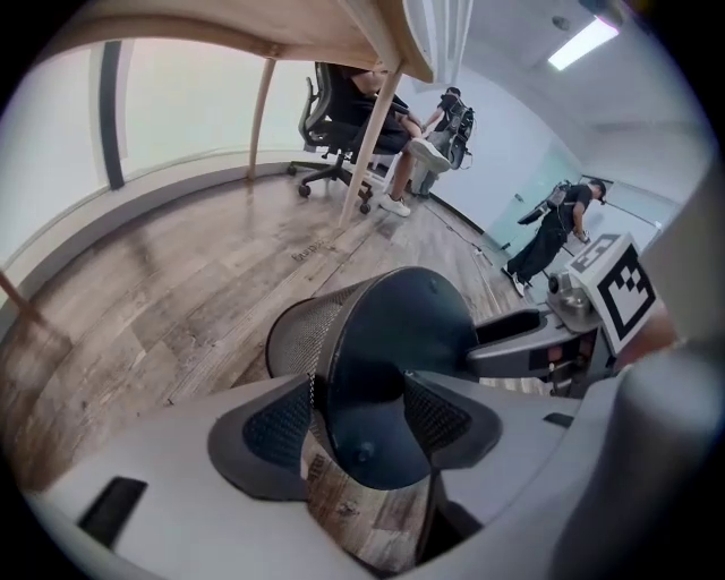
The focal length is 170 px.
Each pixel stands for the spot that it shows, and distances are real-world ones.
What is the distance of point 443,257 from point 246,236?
1.148m

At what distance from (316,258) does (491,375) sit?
0.579 meters

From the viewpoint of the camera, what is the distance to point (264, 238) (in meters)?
0.554

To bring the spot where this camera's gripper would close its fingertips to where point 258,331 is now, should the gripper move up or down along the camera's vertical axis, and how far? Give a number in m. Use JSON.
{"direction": "down", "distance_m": 0.042}

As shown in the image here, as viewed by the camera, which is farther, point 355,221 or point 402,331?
point 355,221

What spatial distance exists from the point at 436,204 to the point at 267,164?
8.967ft

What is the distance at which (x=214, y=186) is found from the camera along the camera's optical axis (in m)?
0.636

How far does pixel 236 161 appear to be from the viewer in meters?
0.733

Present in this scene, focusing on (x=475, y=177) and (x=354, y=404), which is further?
(x=475, y=177)

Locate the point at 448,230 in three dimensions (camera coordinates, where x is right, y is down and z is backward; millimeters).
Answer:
(994, -673, -1723)

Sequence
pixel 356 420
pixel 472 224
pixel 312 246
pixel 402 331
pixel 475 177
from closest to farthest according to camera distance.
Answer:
pixel 356 420
pixel 402 331
pixel 312 246
pixel 475 177
pixel 472 224

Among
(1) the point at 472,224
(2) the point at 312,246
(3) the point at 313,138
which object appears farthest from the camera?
(1) the point at 472,224

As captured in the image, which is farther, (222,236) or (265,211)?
(265,211)

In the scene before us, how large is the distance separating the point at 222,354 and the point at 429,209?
2.515 metres

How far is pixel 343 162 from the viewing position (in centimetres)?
106.4

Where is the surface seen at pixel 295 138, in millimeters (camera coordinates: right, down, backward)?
(-607, -1451, -1254)

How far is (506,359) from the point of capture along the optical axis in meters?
0.105

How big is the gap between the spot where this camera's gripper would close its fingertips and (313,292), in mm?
416

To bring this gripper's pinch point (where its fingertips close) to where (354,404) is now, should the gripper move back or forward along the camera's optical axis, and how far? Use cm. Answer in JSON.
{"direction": "back", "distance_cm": 2.9}

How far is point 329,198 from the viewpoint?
3.218 ft

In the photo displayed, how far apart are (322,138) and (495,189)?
3.190m

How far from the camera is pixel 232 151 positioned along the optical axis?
2.656 ft

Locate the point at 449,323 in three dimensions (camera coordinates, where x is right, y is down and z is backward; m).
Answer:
(0.066, 0.024, -0.116)

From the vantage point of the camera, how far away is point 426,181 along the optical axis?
2.185m

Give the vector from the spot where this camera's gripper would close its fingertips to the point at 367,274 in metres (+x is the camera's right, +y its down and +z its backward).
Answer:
(0.026, -0.115, -0.544)

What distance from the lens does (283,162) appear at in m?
0.961

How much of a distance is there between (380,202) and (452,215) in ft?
6.936
